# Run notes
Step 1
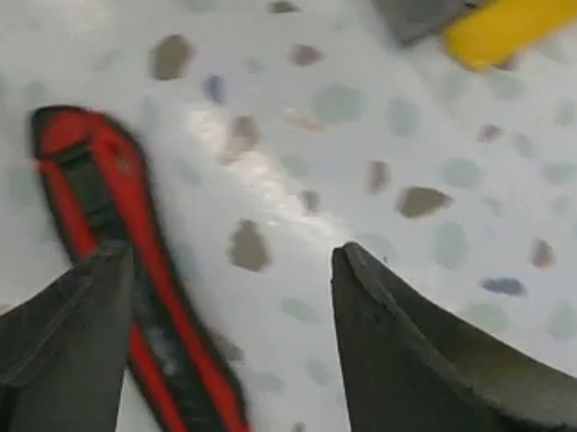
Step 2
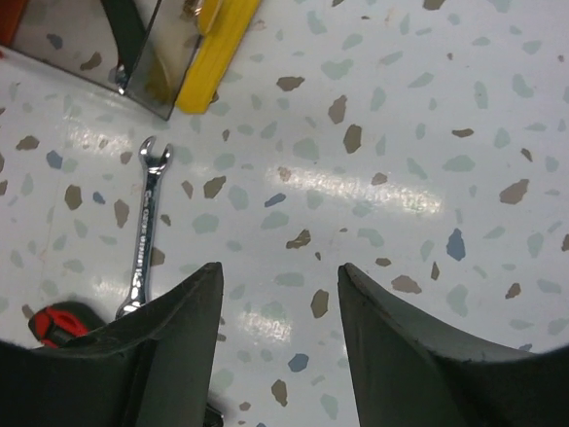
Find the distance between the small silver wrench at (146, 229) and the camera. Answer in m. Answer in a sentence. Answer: It's about 0.283 meters away.
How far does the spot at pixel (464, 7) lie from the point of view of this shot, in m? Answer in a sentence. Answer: I'd say 0.267 meters.
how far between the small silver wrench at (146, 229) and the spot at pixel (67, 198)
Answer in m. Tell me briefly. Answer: Best guess: 0.068 meters.
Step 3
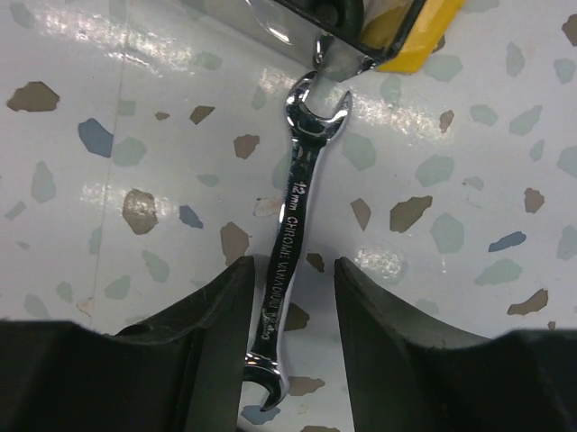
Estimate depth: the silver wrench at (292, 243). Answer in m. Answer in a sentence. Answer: It's roughly 0.147 meters from the lens.
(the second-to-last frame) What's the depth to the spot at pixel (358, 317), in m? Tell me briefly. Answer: 0.108 meters from the camera.
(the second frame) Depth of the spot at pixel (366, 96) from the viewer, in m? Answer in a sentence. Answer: That's 0.272 meters.
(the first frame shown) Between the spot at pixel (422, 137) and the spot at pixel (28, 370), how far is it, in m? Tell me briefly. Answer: Estimated: 0.223 meters.
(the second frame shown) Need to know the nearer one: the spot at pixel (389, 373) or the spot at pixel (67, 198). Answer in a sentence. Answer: It's the spot at pixel (389, 373).
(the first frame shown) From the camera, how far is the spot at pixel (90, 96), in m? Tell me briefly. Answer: 0.262 meters.
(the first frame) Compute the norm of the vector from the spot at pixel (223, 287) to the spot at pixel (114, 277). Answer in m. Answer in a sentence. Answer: That's roughly 0.145 meters.
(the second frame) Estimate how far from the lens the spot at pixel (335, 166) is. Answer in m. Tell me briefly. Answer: Looks like 0.273 meters.
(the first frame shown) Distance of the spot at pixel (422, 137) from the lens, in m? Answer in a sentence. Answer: The camera is 0.282 meters from the spot at pixel (422, 137).
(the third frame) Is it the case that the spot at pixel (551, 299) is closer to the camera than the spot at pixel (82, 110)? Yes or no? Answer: No
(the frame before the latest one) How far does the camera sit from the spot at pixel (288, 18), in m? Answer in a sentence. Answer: That's 0.278 meters.
